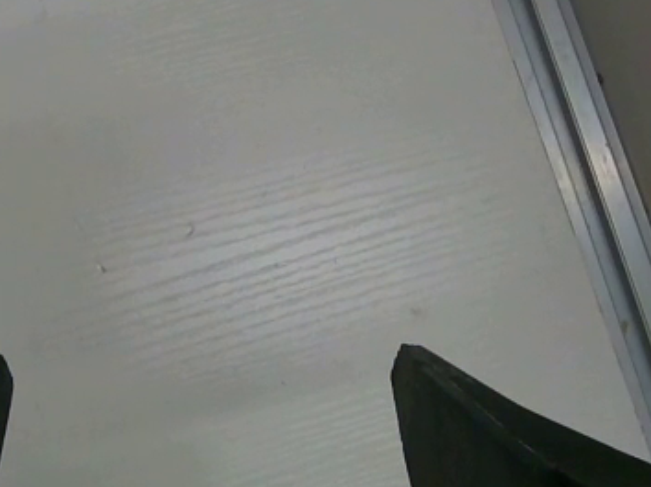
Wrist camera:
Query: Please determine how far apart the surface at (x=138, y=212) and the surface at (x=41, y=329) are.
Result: From the surface at (x=138, y=212) to the surface at (x=41, y=329) it is 0.060 meters.
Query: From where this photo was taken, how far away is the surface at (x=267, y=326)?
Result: In this image, the depth of the surface at (x=267, y=326) is roughly 0.276 meters.
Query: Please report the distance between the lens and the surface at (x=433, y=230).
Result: Seen from the camera, the surface at (x=433, y=230) lies at a depth of 0.287 meters.
